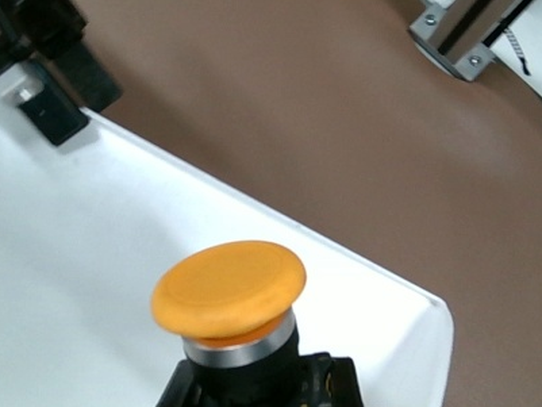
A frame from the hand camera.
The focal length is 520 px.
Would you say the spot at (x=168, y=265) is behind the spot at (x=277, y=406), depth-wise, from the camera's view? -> Yes.
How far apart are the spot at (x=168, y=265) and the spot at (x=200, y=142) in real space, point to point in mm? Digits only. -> 237
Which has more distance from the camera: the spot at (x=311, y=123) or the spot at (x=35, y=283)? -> spot at (x=311, y=123)
